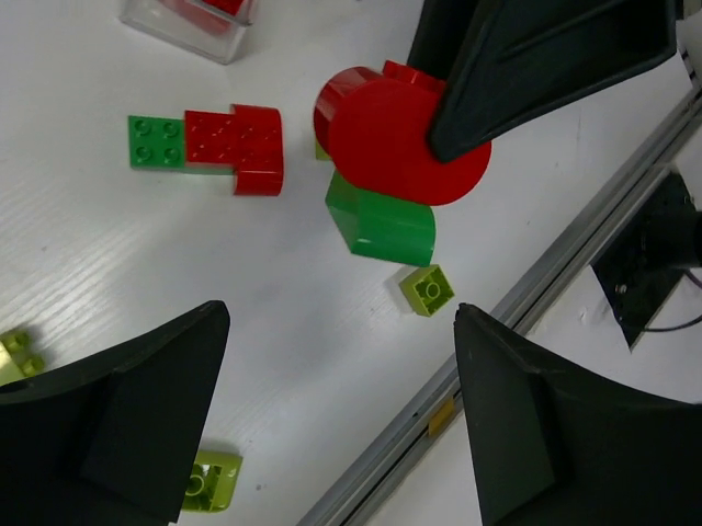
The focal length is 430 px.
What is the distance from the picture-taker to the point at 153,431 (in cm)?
9.7

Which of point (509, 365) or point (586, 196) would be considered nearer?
point (509, 365)

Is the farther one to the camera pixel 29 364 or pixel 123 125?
pixel 123 125

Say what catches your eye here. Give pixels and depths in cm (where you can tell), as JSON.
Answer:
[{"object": "dark green lego", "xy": [384, 225], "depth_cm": 15.3}, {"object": "small green lego", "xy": [156, 143], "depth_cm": 26.9}, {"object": "clear tray", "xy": [181, 27]}, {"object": "flat red lego", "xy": [241, 145], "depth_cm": 27.8}, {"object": "table", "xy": [132, 274], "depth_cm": 27.9}]

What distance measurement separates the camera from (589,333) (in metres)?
0.460

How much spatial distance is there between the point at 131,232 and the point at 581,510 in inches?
11.20

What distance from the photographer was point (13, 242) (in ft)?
0.828

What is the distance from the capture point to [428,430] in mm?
376

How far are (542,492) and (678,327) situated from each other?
1.934 feet

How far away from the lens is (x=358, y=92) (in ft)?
0.456

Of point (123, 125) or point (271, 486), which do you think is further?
point (271, 486)

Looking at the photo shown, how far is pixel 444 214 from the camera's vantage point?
38.6 centimetres

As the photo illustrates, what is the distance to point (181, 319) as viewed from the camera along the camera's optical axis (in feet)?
0.412

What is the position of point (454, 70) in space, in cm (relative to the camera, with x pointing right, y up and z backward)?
(3.4, 6.4, -14.0)

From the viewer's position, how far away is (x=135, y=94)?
11.05 inches

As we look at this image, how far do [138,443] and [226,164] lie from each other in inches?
8.40

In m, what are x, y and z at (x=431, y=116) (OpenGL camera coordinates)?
(0.028, 0.051, -0.147)

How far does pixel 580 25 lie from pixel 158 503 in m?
0.183
